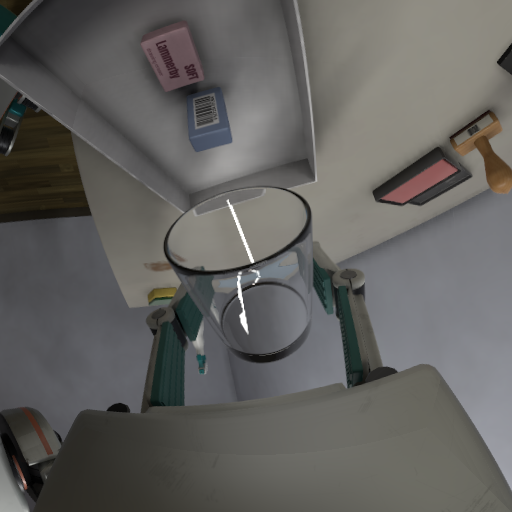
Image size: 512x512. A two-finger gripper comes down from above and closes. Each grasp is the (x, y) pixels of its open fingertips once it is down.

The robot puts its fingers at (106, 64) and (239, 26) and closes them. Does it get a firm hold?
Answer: Yes

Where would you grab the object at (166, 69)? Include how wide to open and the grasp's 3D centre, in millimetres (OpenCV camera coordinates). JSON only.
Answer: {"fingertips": [[133, 68], [219, 39]], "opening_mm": 44, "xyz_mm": [-39, -97, 88]}

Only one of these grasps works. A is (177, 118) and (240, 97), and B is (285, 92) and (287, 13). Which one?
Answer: A

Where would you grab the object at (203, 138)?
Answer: [[167, 111], [243, 97]]

